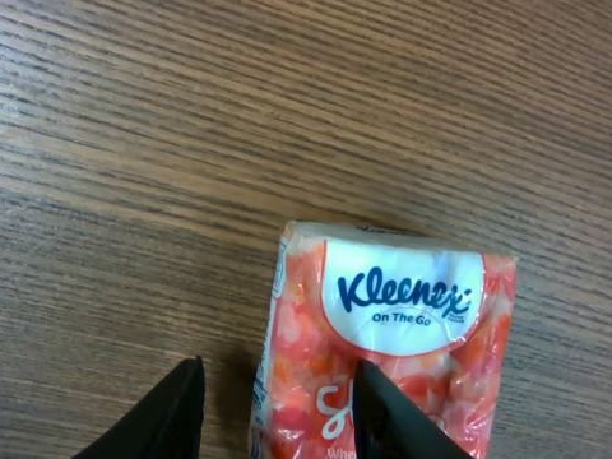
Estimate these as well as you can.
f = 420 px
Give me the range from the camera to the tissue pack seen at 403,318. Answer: 92 mm
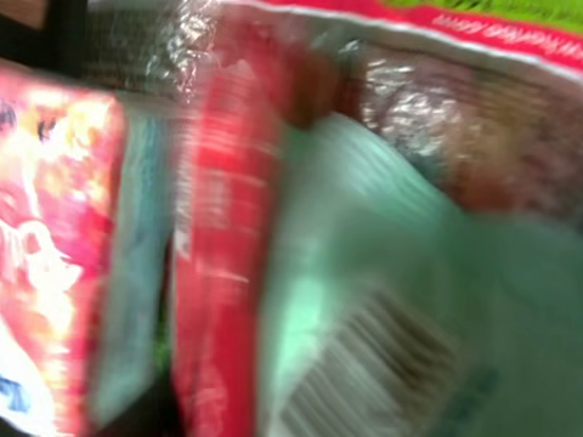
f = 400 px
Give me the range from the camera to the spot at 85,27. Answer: 105 mm
